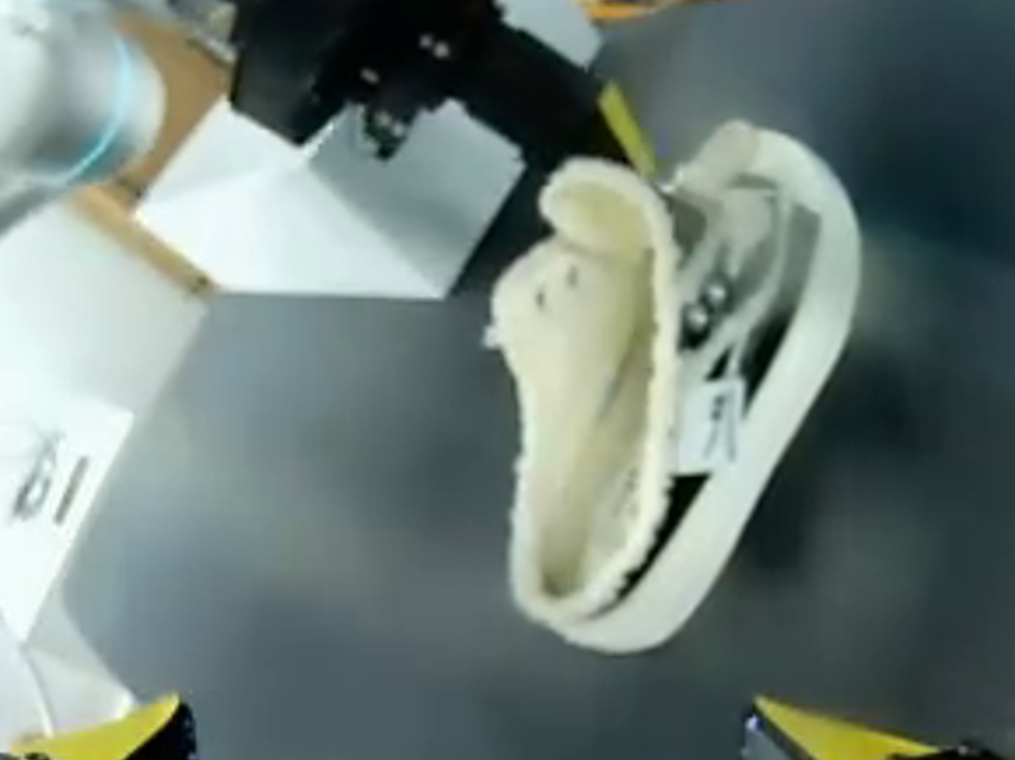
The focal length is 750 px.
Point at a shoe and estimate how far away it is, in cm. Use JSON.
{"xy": [670, 334], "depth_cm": 24.3}
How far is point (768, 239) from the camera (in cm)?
28.0
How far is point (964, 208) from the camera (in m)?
0.290
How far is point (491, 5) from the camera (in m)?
0.249
